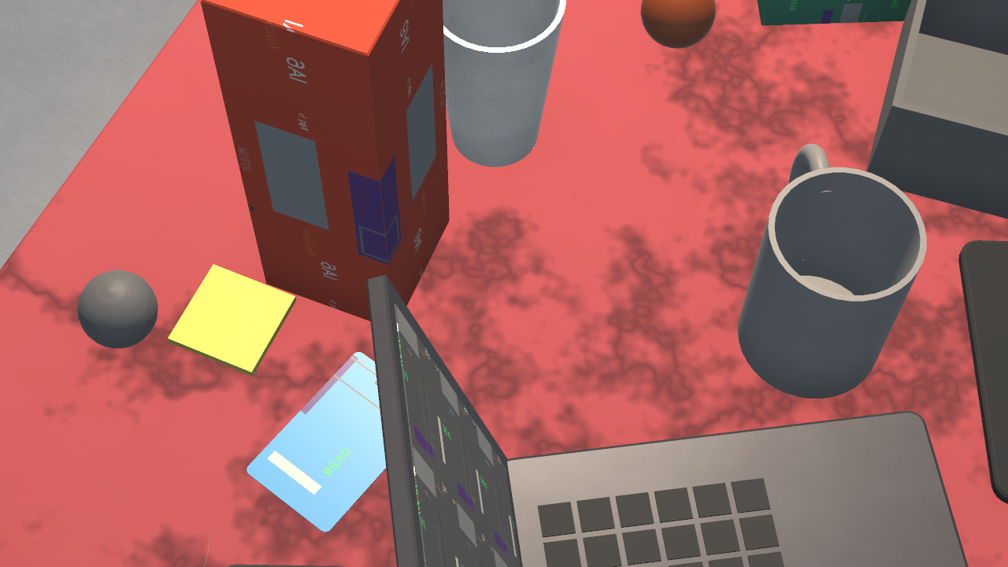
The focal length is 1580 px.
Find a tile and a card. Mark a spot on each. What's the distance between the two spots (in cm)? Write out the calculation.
Tile: at (232, 320), depth ≈ 81.7 cm
Card: at (327, 447), depth ≈ 78.5 cm
Gap in the image plane ≈ 8.2 cm
Depth gap = 81.7 − 78.5 = 3.2 cm
Distance = √(gap in the image plane² + depth gap²) = √(8.2² + 3.2²) = 8.8 cm
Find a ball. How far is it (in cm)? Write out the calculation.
Location: (117, 309)
Edge pixels: (77, 309), (157, 309)
Span in pixels = 157 − 77 = 80 px
True span ≈ 3.9 cm
Distance from the camera = focal length × true span ÷ span in pixels = 1580 × 3.9 ÷ 80 = 77.0 cm
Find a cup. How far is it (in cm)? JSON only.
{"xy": [498, 77], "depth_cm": 79.0}
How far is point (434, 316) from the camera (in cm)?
82.5
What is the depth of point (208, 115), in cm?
88.8
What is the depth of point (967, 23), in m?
0.902
